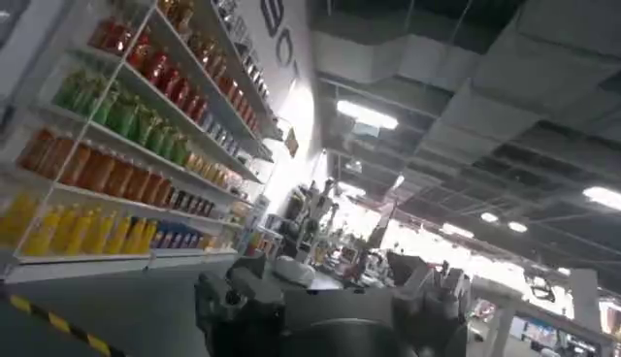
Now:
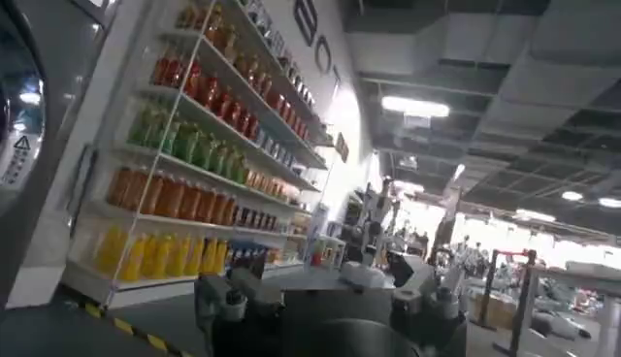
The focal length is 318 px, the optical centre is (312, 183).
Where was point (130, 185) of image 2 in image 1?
[50, 151]
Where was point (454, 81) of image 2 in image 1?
[404, 98]
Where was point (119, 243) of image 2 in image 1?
[29, 212]
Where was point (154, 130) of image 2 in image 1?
[87, 96]
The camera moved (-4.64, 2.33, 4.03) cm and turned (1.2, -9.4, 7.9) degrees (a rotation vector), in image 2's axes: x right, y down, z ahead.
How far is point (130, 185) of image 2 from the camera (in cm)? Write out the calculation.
Same point in image 1: (50, 151)
Lens distortion: small
With the camera's turn undone = (50, 151) rotated by (-1.2, 9.4, -7.9) degrees = (127, 190)
Parallax in y = 190 - 185 = 5 px, too small to triangulate
Depth by eye ~ 156.7 cm
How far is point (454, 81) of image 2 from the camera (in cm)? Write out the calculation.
Same point in image 1: (404, 98)
Lens distortion: small
With the camera's turn undone = (404, 98) rotated by (-1.2, 9.4, -7.9) degrees = (450, 84)
Parallax in x = 450 - 454 = -4 px, too small to triangulate
Depth by eye ~ 431.0 cm
